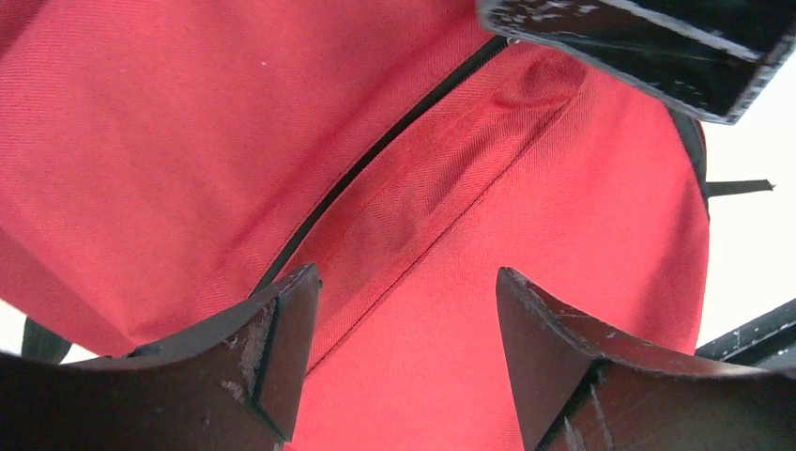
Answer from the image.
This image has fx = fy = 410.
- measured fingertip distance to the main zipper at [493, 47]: 107 millimetres
